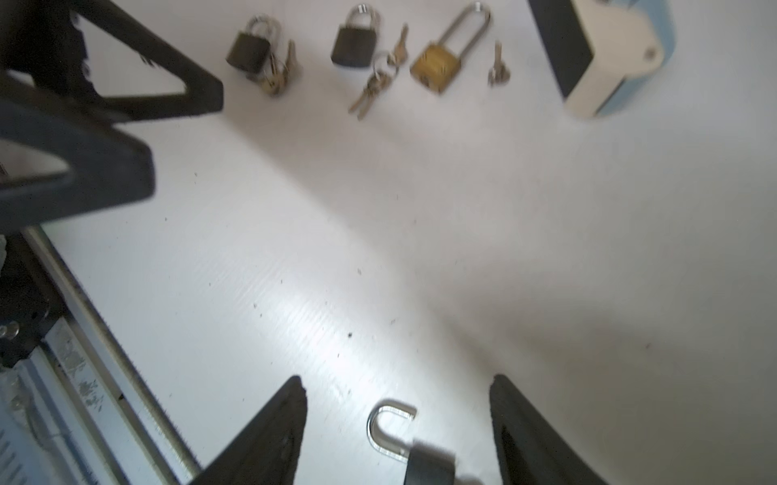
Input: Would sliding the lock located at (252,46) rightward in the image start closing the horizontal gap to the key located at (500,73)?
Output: Yes.
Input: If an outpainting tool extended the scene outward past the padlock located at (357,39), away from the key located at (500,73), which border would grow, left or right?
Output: Left.
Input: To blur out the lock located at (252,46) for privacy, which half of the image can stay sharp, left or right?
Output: Right.
